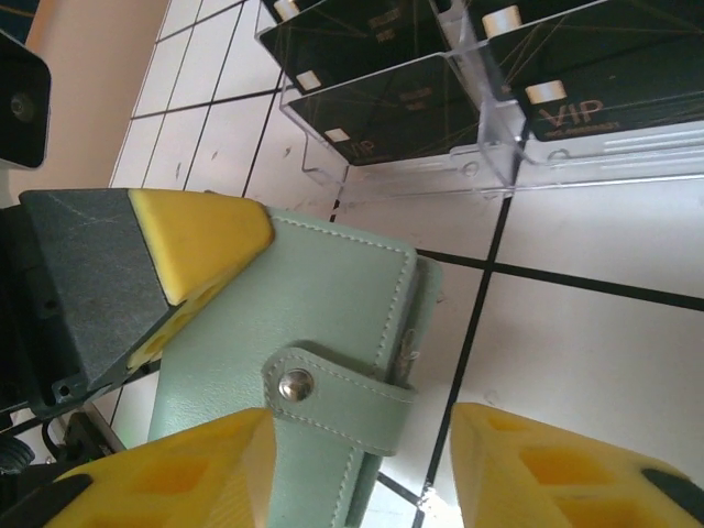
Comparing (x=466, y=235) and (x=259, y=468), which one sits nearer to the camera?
(x=259, y=468)

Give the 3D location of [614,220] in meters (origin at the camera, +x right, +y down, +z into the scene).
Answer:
(0.092, -0.017, 0.151)

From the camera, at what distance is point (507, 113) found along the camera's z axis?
18.8 centimetres

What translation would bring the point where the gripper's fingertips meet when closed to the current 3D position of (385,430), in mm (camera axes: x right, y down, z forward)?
(7, 11, 28)

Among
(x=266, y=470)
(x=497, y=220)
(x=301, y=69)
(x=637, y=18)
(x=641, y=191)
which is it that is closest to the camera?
(x=266, y=470)

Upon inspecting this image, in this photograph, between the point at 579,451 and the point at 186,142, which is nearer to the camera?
the point at 579,451

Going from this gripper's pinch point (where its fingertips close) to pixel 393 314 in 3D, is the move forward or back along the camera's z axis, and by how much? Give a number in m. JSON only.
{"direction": "forward", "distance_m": 0.038}

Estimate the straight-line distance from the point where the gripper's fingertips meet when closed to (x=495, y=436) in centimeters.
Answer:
3.0

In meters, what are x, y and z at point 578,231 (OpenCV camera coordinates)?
(0.083, -0.014, 0.158)

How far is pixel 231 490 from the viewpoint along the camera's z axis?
2.58 inches

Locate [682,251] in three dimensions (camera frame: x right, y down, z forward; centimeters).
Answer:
(10.5, -0.5, 13.6)

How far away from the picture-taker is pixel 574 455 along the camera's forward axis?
0.07m

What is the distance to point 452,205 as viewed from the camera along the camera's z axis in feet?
0.65

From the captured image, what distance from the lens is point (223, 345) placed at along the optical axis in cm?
13.8

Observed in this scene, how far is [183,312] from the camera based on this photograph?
12.9 cm

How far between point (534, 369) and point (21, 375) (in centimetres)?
16.5

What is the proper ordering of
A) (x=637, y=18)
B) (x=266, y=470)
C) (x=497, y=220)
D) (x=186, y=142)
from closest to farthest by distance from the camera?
1. (x=266, y=470)
2. (x=637, y=18)
3. (x=497, y=220)
4. (x=186, y=142)

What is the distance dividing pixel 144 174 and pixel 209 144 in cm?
13.0

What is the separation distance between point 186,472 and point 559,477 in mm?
62

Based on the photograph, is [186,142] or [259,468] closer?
[259,468]

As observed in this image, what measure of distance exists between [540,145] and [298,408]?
0.453 ft

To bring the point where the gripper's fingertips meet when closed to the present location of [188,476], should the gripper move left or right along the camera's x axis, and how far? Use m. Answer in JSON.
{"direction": "left", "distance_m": 0.029}

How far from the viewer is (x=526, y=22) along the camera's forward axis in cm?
13.8

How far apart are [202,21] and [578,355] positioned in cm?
48.1

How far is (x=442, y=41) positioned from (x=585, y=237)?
0.09 metres

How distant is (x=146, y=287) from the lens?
11.9 centimetres

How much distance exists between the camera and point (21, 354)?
0.12m
